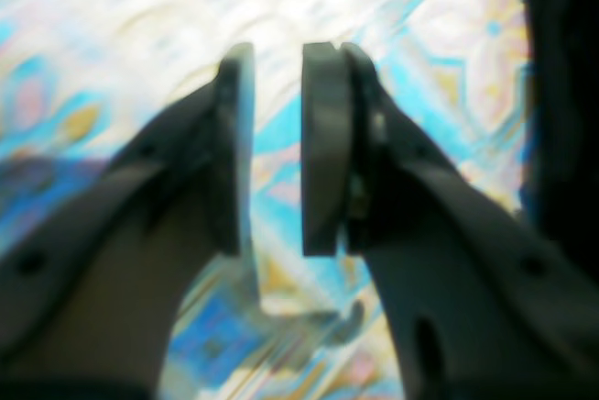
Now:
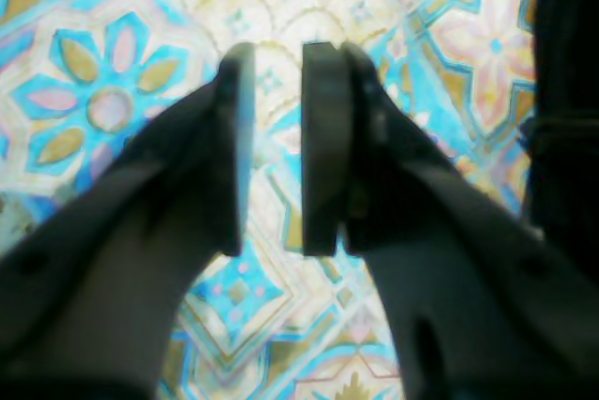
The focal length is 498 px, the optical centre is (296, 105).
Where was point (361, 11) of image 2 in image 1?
[321, 11]
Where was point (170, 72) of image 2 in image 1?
[93, 118]
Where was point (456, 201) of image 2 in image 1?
on the gripper
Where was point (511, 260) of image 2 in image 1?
on the gripper
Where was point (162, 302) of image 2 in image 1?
on the gripper
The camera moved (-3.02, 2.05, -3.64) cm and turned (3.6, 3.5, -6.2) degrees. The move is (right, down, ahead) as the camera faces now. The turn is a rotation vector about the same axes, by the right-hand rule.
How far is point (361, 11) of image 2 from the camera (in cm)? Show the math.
Match in image 1: (321, 11)
Lens distortion: small
Without the rotation = (321, 11) rotated by (-3.6, -3.5, 6.2) degrees = (299, 45)
Shift in x = 299 − 361 = -62 px
Pixels from centre = 299 − 296 = 3 px
Depth = (focal length × move right − pixels from centre × move ahead) / shift = (498 × (-3.02) − 3 × (-3.64)) / (-62) = (-1503.96 − (-10.92)) / (-62) = -1493.04 / (-62) = 24.1 cm
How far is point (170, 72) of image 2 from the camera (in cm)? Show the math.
Match in image 1: (93, 118)
Lens distortion: small
Without the rotation = (93, 118) rotated by (-3.6, -3.5, 6.2) degrees = (54, 126)
Shift in x = 54 − 170 = -116 px
Pixels from centre = 54 − 296 = -242 px
Depth = (focal length × move right − pixels from centre × move ahead) / shift = (498 × (-3.02) − (-242) × (-3.64)) / (-116) = (-1503.96 − 880.88) / (-116) = -2384.84 / (-116) = 20.6 cm
